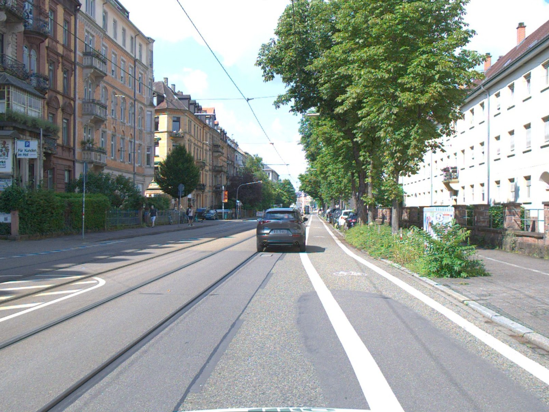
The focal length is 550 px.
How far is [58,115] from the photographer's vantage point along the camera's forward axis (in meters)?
41.3

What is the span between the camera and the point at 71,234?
2993cm

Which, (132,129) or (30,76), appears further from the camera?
(132,129)

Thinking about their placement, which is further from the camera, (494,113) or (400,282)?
(494,113)

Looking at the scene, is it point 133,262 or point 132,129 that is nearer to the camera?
point 133,262

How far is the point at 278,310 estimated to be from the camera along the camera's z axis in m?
8.33

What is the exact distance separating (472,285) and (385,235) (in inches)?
396

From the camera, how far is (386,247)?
18.3 metres

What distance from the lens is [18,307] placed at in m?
8.58

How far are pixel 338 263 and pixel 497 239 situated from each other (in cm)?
822

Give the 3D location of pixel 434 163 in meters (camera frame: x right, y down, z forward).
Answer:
(17.15, -4.35, 59.81)

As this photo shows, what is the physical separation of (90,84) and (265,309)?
43.2m

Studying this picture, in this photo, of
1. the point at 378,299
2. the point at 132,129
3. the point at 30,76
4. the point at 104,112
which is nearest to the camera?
the point at 378,299

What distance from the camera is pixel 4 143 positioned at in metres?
24.7

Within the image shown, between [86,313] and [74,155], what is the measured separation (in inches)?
1526

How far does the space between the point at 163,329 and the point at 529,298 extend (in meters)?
6.31

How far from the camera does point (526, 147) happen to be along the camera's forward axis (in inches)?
1361

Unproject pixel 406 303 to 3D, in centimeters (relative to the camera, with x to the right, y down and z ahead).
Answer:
(217, 153, 919)

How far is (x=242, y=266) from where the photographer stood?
15.1 metres

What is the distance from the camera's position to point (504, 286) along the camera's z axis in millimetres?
10993

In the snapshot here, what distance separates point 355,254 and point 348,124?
9.78m

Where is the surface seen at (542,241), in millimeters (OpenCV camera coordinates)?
(8084, 1031, 16866)

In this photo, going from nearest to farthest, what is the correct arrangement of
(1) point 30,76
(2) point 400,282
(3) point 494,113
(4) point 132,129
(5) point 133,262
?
(2) point 400,282 → (5) point 133,262 → (1) point 30,76 → (3) point 494,113 → (4) point 132,129
